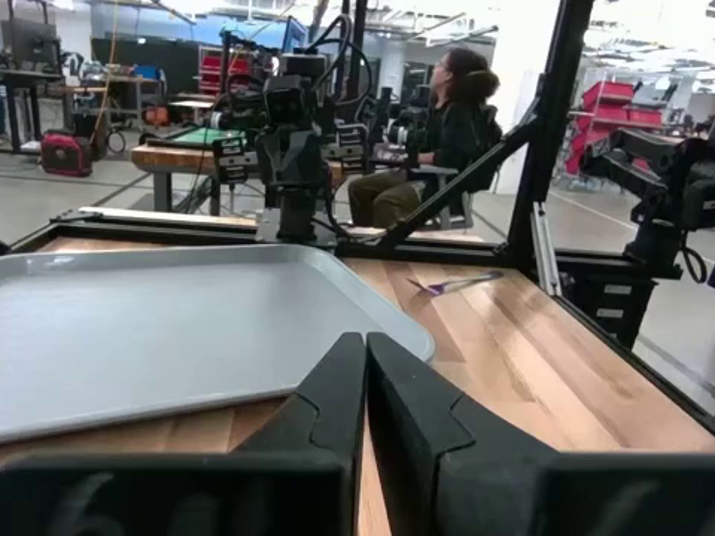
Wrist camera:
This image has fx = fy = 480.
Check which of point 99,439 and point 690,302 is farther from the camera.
point 690,302
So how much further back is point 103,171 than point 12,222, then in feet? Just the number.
5.6
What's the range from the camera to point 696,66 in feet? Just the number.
15.8
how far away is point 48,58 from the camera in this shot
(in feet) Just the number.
15.7
